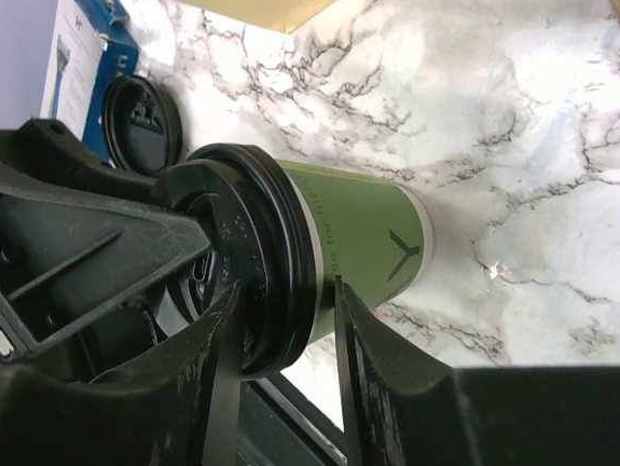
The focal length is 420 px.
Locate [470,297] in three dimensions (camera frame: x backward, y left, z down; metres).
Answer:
(-0.209, -0.080, 0.032)

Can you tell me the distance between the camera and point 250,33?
29.0 cm

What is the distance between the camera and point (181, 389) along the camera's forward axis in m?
0.07

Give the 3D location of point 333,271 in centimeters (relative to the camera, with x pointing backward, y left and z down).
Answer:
(-14.4, -0.8, 1.3)

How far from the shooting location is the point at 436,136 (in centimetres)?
21.1

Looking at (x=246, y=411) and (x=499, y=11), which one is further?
(x=246, y=411)

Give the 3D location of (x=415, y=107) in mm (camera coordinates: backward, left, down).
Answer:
(-216, -54, -64)

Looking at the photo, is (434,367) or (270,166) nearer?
(434,367)

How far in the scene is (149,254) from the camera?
0.545ft

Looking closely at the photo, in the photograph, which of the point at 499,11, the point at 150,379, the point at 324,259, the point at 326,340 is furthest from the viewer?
the point at 326,340

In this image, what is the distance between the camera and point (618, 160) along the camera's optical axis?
0.16 m

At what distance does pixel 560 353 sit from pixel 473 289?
45 mm

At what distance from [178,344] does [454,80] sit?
17.6 centimetres

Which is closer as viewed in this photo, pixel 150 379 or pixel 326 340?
pixel 150 379

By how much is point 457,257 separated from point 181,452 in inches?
6.89

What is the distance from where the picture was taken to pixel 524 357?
0.639 feet

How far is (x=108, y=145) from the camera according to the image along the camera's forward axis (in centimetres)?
39.1

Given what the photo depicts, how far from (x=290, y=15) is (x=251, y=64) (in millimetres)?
57

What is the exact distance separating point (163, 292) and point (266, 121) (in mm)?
153

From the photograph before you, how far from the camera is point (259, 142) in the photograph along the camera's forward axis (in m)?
0.30

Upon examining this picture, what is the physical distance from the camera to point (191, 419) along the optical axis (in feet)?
0.23

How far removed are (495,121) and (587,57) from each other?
0.04m

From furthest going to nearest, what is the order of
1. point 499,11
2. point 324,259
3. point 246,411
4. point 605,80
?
1. point 246,411
2. point 499,11
3. point 605,80
4. point 324,259
